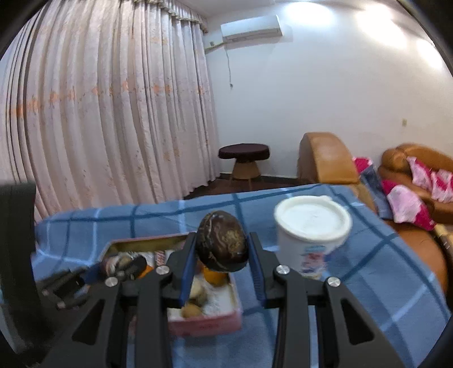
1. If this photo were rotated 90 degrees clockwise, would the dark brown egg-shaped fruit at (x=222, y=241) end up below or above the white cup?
above
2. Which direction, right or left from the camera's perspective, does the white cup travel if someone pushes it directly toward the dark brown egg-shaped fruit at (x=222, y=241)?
left
